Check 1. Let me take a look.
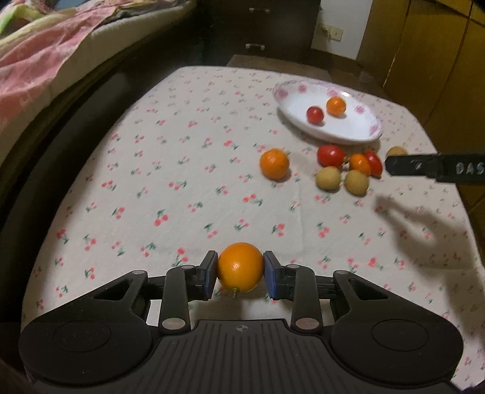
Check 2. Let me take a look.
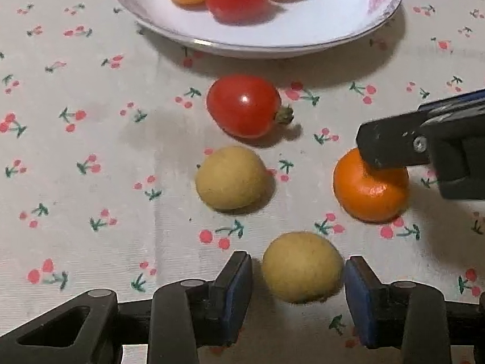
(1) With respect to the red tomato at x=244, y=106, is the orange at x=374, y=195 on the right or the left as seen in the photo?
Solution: right
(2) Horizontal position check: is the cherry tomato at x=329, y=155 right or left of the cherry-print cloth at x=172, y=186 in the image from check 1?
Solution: right
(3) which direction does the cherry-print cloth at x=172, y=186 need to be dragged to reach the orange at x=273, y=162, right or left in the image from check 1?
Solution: right
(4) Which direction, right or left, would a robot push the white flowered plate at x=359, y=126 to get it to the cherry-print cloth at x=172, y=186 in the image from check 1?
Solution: left
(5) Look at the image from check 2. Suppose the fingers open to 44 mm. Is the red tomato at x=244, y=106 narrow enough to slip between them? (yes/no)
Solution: yes
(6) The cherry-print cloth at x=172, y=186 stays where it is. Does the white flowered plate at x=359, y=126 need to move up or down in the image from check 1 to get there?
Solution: down
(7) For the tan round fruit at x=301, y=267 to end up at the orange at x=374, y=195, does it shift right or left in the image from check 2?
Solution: right
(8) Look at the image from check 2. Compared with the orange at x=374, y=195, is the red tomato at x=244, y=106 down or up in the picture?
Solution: up
